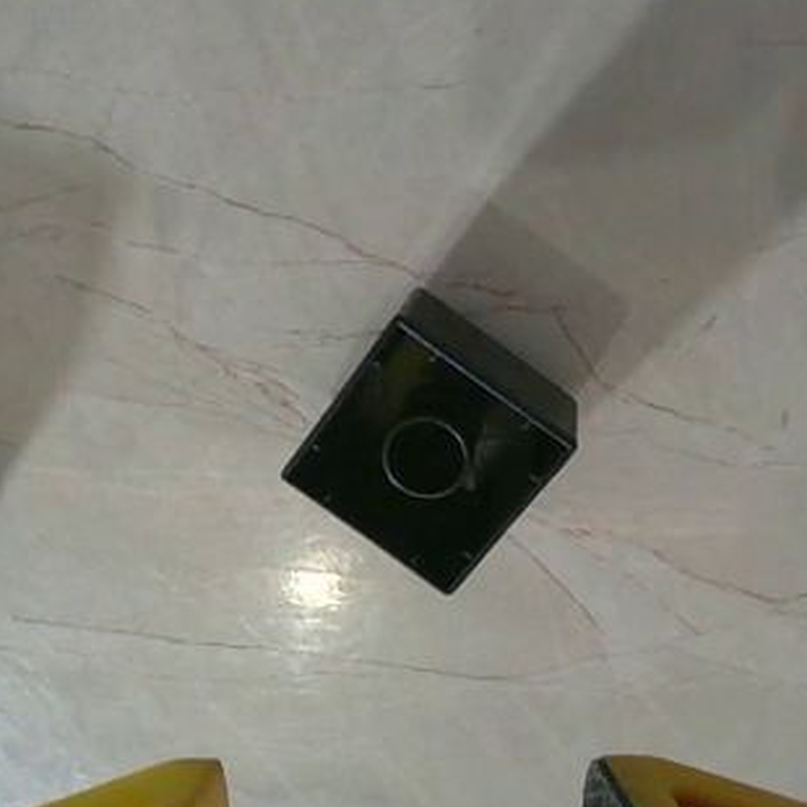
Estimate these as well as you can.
Prompt: is the black cube thinner than 5 centimetres across
(Y/N)
Response: Y.

